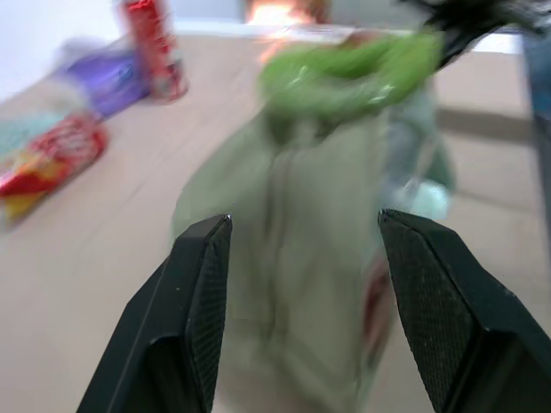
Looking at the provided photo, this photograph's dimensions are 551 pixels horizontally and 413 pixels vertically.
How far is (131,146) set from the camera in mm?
434

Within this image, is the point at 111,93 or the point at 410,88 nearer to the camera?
the point at 410,88

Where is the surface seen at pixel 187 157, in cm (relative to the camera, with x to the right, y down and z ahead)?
(-10.2, -5.7, 40.8)

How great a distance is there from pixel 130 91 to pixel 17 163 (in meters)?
0.197

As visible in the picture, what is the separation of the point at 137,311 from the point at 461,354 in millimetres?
59

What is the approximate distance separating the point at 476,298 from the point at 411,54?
0.416 feet

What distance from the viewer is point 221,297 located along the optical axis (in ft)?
0.267

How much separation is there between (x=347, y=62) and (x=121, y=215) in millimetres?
276

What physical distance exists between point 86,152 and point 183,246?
0.371 metres

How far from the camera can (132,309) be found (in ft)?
0.212

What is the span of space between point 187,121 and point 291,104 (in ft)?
1.127

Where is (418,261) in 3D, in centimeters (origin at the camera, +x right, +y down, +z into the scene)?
(3.1, 1.2, 7.6)

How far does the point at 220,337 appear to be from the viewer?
77mm

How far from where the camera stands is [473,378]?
0.061 metres

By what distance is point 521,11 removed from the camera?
242 mm

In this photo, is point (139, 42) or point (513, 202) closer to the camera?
point (513, 202)

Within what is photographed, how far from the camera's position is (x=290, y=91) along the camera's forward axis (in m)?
0.154

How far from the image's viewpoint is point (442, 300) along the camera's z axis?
66 millimetres

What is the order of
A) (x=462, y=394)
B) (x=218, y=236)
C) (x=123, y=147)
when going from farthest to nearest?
1. (x=123, y=147)
2. (x=218, y=236)
3. (x=462, y=394)

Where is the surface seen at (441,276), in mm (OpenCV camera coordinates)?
(32, 13, 66)

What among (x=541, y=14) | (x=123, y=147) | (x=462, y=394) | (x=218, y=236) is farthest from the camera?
(x=123, y=147)

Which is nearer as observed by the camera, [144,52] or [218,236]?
[218,236]

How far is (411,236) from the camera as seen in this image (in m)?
0.080
